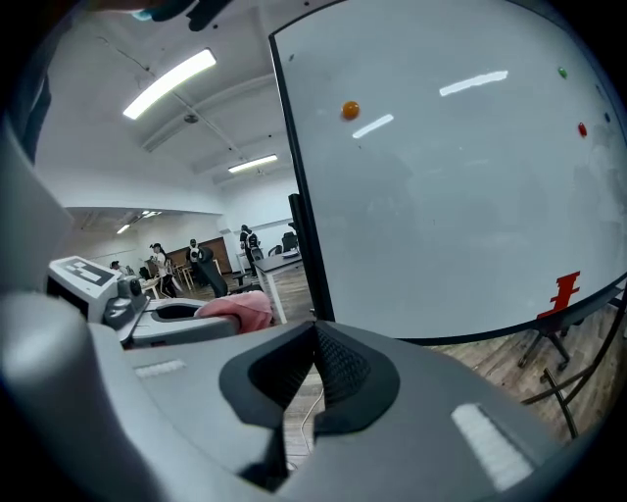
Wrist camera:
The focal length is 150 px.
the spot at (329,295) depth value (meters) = 0.30
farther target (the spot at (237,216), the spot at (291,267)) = spot at (237,216)
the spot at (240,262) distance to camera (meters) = 4.62
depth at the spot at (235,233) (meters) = 4.63
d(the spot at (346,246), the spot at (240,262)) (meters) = 5.05
